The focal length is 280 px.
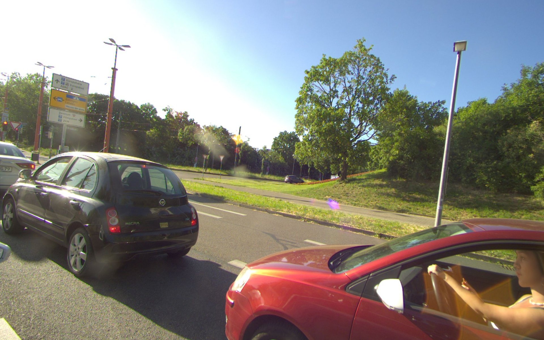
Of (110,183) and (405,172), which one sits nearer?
(110,183)

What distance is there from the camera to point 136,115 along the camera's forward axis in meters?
63.7

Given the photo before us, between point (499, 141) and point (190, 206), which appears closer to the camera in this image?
point (190, 206)

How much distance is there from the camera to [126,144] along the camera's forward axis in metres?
65.0

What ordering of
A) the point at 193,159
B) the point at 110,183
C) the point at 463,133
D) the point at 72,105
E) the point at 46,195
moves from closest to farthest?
1. the point at 110,183
2. the point at 46,195
3. the point at 463,133
4. the point at 72,105
5. the point at 193,159

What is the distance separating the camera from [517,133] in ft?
59.1

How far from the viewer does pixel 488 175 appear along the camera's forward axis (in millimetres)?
16939

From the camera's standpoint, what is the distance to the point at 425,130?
1903 cm

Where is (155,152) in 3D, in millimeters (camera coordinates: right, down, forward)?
(-29897, -6117, 70794)

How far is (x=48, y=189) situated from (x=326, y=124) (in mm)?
17449

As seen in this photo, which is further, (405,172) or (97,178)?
(405,172)

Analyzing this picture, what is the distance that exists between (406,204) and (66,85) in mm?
24288

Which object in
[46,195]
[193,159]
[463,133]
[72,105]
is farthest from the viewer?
[193,159]

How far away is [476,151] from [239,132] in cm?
3704

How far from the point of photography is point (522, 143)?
647 inches

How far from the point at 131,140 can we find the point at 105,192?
225 feet

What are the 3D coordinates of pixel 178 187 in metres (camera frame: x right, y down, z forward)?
(-1.49, 0.14, 4.39)

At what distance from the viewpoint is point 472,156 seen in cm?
1780

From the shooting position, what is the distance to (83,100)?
68.0 feet

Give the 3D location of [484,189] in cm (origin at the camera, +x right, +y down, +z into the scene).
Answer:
(1295, 70, 1717)

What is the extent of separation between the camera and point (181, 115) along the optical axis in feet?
251

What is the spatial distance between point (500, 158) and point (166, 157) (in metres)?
70.1

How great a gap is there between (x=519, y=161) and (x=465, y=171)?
8.90 feet
